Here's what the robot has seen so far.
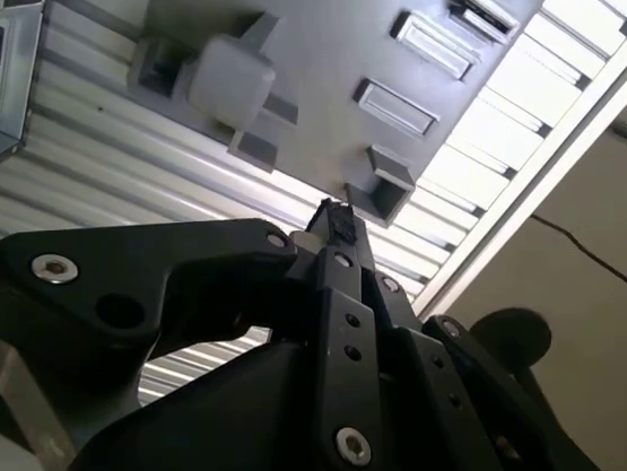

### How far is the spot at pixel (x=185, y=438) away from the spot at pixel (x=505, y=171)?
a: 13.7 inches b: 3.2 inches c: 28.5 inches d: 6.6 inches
a

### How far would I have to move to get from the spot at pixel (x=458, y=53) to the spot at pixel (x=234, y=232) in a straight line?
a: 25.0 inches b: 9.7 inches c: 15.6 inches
b

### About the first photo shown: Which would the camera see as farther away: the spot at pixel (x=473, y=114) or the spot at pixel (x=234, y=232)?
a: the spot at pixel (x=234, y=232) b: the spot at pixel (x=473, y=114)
b

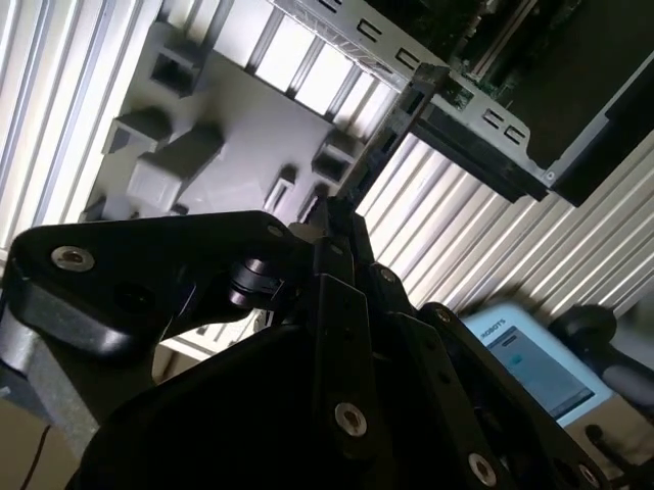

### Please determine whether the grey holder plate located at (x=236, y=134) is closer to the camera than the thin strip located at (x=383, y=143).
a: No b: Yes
a

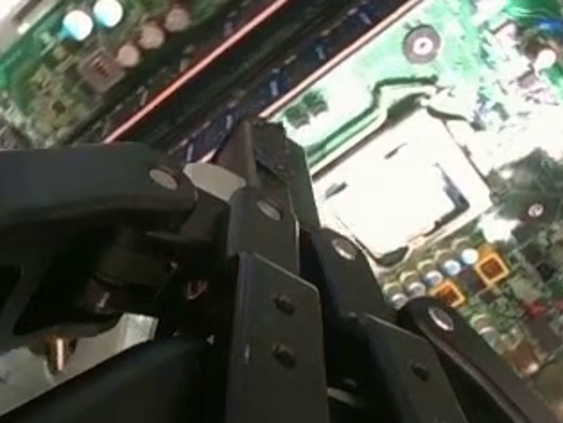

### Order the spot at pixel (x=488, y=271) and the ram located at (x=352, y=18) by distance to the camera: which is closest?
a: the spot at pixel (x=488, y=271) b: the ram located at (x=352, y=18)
b

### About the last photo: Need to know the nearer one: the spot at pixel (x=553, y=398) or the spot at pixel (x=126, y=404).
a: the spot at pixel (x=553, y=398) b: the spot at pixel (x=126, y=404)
b

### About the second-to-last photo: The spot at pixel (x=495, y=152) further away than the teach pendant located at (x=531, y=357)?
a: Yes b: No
b

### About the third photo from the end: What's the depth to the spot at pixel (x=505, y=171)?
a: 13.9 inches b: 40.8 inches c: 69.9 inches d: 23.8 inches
a

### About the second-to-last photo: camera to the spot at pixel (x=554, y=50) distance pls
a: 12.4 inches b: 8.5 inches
a

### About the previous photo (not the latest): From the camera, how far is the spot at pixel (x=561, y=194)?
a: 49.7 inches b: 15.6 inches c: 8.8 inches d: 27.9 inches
c

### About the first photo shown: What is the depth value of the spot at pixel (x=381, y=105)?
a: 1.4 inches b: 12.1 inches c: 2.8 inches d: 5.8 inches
b

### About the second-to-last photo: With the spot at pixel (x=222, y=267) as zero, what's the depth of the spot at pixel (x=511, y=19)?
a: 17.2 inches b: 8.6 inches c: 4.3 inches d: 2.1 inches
b

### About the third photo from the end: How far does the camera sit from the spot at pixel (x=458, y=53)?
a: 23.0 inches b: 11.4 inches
b

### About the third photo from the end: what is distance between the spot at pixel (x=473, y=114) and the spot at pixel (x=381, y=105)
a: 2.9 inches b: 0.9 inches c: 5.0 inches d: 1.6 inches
a

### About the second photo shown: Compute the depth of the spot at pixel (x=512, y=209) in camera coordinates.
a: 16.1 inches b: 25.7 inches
a

